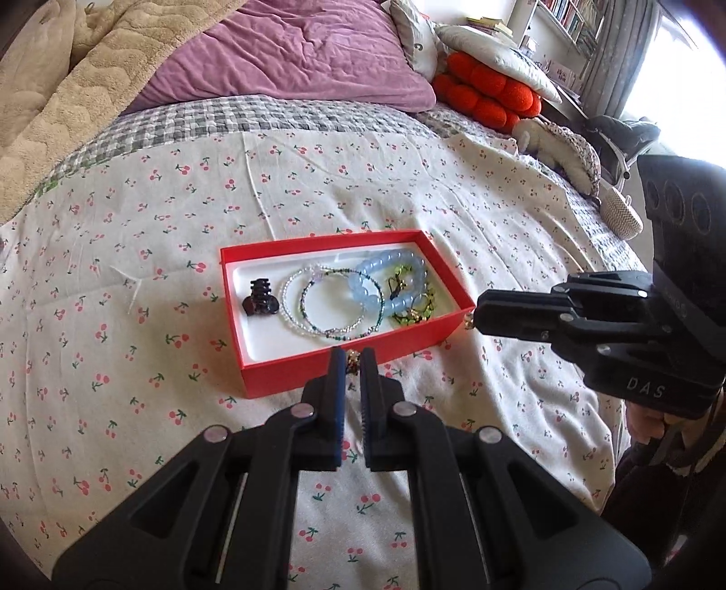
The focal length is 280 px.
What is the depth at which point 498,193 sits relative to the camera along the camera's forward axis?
462mm

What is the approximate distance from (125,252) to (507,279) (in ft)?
1.430

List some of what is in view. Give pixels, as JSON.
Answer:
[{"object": "small trinket", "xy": [351, 358]}]

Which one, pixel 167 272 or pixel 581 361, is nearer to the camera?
pixel 581 361

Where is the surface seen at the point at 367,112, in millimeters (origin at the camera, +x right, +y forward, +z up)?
(33, 490, 355)

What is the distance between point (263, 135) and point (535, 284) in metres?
0.428

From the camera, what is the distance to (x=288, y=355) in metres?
0.169

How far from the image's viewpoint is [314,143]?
0.357m

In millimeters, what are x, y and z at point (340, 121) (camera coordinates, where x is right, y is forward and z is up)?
(-17, 417, 280)

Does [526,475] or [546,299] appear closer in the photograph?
[526,475]

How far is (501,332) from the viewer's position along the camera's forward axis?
12.5cm

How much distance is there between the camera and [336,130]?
0.400 meters

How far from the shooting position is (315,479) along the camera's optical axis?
15.4 centimetres

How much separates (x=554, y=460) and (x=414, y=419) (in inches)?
9.75

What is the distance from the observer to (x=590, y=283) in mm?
126

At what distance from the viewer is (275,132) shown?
12.99 inches

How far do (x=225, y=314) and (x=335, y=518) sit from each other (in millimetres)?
175

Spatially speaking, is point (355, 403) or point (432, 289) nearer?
point (355, 403)
